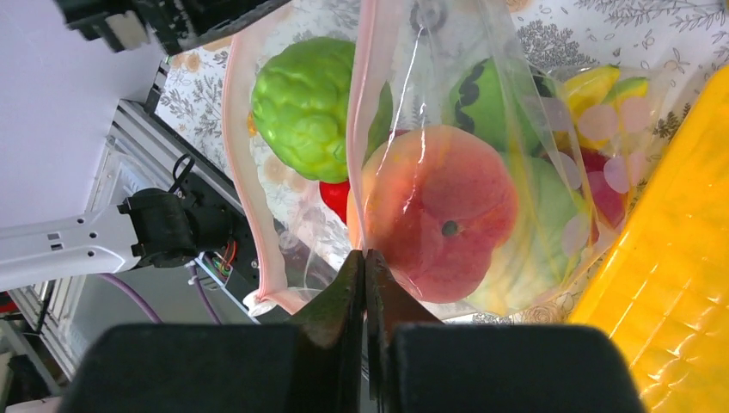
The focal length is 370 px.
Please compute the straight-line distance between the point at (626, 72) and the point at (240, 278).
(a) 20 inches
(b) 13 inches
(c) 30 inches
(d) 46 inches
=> (a) 20 inches
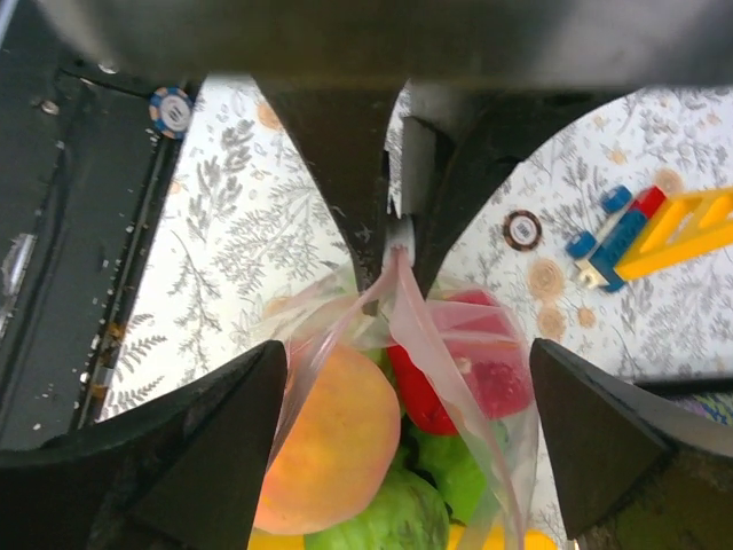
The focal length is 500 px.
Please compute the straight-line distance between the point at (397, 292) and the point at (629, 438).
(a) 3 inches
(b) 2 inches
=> (a) 3 inches
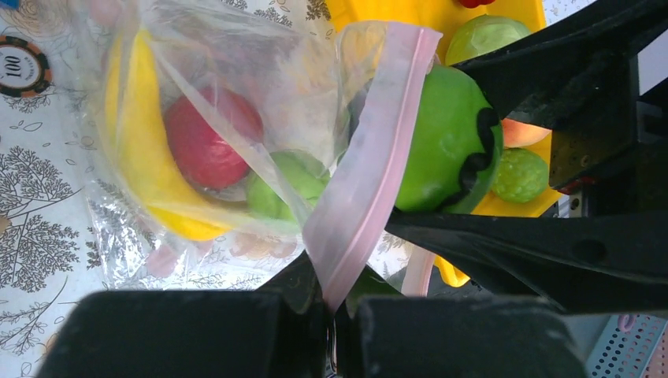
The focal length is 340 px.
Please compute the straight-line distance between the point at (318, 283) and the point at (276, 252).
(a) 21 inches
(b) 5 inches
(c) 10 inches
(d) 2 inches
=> (c) 10 inches
